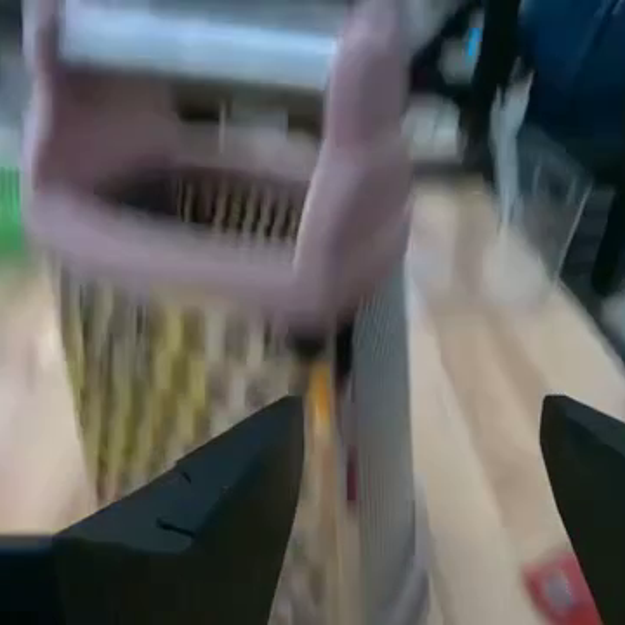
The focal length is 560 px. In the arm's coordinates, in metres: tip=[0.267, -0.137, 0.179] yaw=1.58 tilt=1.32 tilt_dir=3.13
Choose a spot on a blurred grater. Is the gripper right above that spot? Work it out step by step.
Blurred grater: at (233, 261)
Going straight down, the gripper lands: below the image
Gap right in the image ≈ -0.047 m
Gap up in the image ≈ 0.046 m
Image right, in the arm's axes = (cos(yaw), sin(yaw)) = (cos(1.58), sin(1.58)) = (-0.009, 1.000)
Image up, in the arm's axes = (-sin(yaw), cos(yaw)) = (-1.000, -0.009)
Move = gap right × image right + gap up × image up = -0.047 × (-0.009, 1.000) + 0.046 × (-1.000, -0.009) = (-0.046, -0.047) m
Goal = tip + move = (0.267, -0.137) + (-0.046, -0.047) = (0.221, -0.184) m
Distance to move = √((-0.046)² + (-0.047)²) = 0.066 m
Lined up (within 0.02 m)? 0.066 ≥ 0.02, so no
